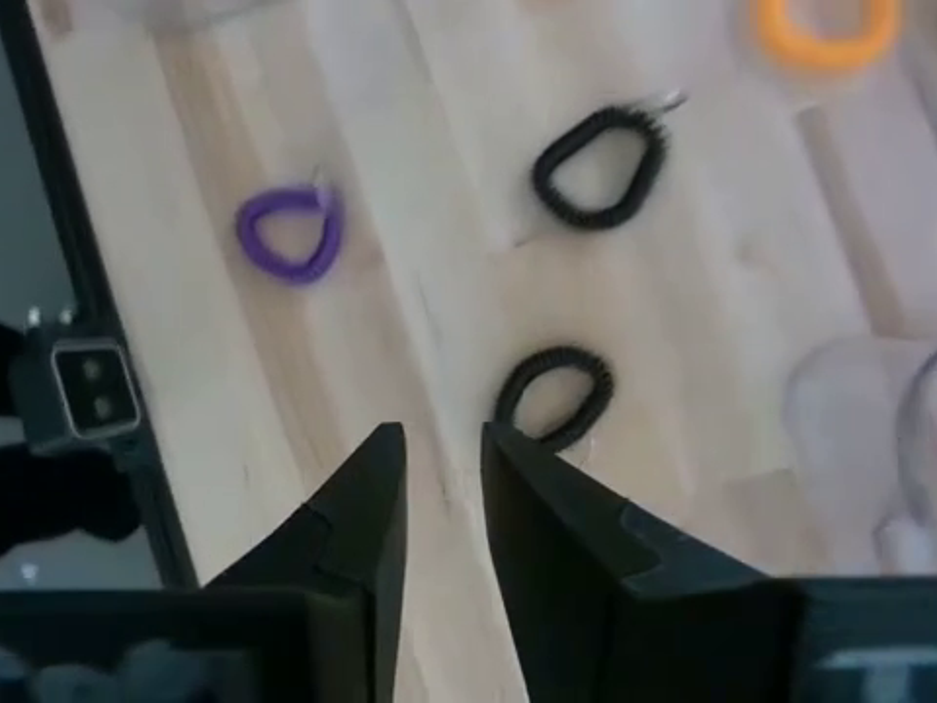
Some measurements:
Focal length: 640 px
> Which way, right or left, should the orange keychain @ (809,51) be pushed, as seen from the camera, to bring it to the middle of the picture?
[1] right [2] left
2
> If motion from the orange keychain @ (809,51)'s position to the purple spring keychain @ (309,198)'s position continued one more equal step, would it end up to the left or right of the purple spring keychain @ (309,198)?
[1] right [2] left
2
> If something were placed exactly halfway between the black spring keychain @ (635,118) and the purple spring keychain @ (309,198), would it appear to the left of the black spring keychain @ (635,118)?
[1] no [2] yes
2
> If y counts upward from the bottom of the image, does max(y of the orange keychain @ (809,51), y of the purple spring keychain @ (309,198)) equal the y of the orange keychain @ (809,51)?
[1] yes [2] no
1
